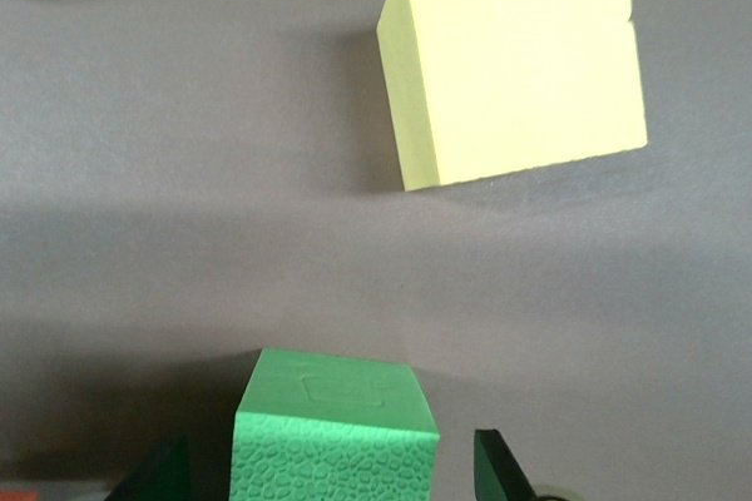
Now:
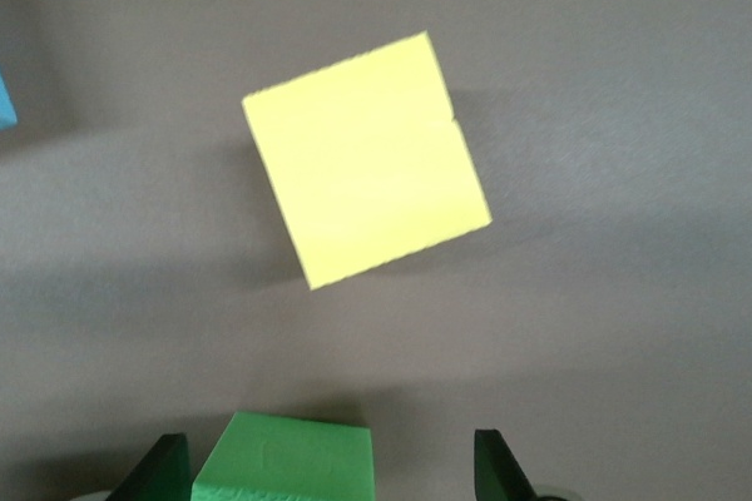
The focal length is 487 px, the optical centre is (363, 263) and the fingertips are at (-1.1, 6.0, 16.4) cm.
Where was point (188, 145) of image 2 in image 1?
[283, 22]
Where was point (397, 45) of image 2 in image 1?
out of view
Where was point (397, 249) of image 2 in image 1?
[541, 157]
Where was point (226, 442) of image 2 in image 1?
[262, 373]
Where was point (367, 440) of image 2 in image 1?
[411, 375]
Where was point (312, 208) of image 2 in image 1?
[460, 90]
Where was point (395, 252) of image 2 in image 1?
[538, 159]
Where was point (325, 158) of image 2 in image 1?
[485, 35]
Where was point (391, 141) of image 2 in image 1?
[560, 31]
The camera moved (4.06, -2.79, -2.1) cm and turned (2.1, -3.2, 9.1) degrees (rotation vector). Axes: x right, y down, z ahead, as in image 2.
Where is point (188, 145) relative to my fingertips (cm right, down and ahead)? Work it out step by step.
Same point in image 1: (283, 22)
Lens distortion: small
Corrected for the turn = (283, 22) rotated by (-2.1, 3.2, -9.1) degrees = (277, 59)
Disparity in x = 277 - 188 = 89 px
Pixels from centre = 277 - 363 = -86 px
Depth = (focal length * move right - pixels from centre * move ahead) / disparity = (487 * 4.06 - (-86) * (-2.1)) / 89 = (1977.22 - 180.6) / 89 = 1796.62 / 89 = 20.2 cm
Right of the camera = (x - centre x) * depth / focal length = (188 - 363) * 20.2 / 487 = -7.3 cm
Down from the camera = (y - centre y) * depth / focal length = (145 - 263) * 20.2 / 487 = -4.9 cm
Offset = (right, down, depth) - fingertips = (-7.3, -4.9, 20.2) - (-1.1, 6.0, 16.4) = (-6.2, -10.9, 3.8) cm
If I closed now, would that point be between the fingertips? no
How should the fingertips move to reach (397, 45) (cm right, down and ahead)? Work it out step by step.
Same point in image 1: out of view, so can't triangulate
Depth by eye ~ 14.8 cm
Right of the camera = (x - centre x) * depth / focal length = (397 - 363) * 14.8 / 487 = 1.0 cm
Down from the camera = (y - centre y) * depth / focal length = (45 - 263) * 14.8 / 487 = -6.6 cm
Offset = (right, down, depth) - fingertips = (1.0, -6.6, 14.8) - (-1.1, 6.0, 16.4) = (2.1, -12.6, -1.6) cm
If I closed now, would that point be between the fingertips? no
